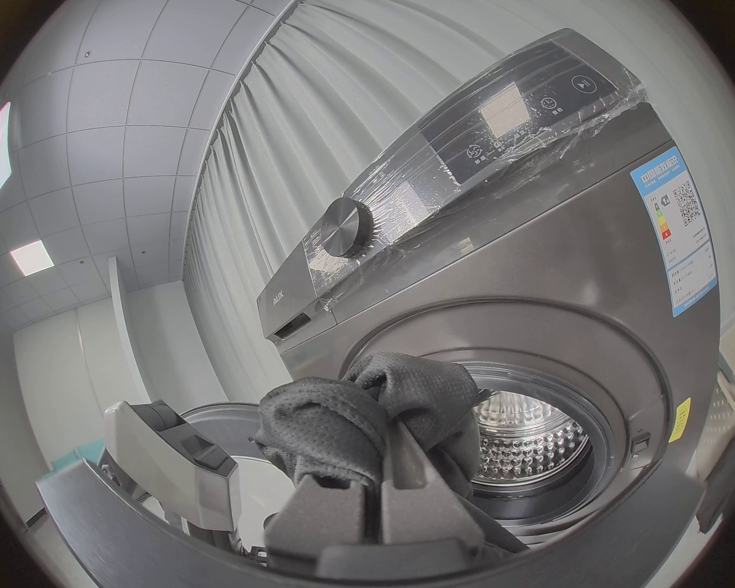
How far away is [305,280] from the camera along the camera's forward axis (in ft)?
0.890

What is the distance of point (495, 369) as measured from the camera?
0.543ft

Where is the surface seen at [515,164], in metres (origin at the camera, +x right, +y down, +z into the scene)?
(0.100, -0.088, 0.109)

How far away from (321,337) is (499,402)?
48.8cm

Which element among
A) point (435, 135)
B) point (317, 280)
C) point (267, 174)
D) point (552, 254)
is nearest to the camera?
point (552, 254)

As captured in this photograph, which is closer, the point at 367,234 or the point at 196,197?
the point at 367,234

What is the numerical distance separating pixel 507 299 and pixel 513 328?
0.029 m

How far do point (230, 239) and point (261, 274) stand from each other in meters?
0.612

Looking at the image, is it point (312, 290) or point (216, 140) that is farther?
point (216, 140)

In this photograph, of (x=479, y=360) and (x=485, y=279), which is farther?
(x=479, y=360)

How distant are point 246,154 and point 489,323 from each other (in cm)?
174.6

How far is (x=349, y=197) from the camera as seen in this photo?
8.23 inches

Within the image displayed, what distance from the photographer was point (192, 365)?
2.910m

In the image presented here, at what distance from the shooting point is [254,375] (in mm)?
1833

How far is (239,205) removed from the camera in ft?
4.385

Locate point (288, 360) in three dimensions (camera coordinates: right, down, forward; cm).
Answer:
(-14.8, 12.4, 36.9)

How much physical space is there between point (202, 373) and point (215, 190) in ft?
10.296

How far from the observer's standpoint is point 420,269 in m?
0.177

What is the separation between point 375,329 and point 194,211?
10.940 feet

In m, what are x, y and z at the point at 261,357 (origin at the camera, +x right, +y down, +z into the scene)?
(-0.905, 0.540, 1.616)

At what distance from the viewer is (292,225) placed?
3.363ft

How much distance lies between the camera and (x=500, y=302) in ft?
0.490

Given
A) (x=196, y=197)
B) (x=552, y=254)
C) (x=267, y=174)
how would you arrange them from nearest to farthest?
(x=552, y=254) < (x=267, y=174) < (x=196, y=197)
